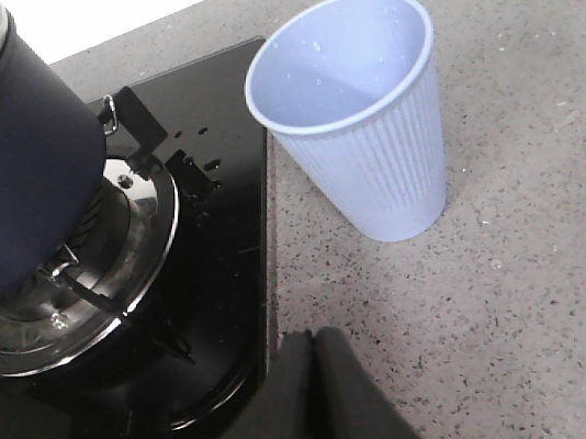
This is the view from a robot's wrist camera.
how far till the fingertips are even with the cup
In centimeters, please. 18.7
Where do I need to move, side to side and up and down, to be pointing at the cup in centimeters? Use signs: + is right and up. +1.3, +4.1
